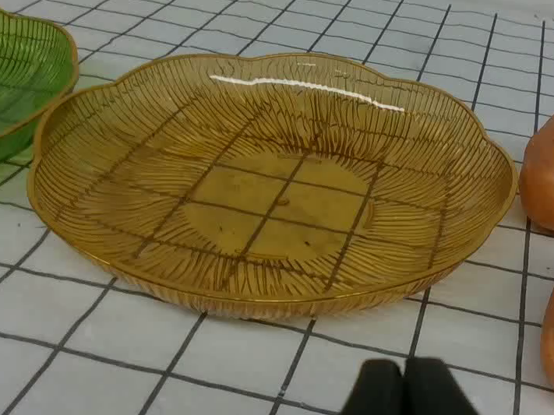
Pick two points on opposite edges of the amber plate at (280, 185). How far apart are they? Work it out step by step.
Real span ≈ 23.6 cm
Edge pixels: (28, 188), (516, 184)
Span in the image = √((516 − 28)² + (188 − 184)²) = 488 px
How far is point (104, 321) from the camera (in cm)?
31.5
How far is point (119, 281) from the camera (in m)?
0.337
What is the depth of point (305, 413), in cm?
28.5
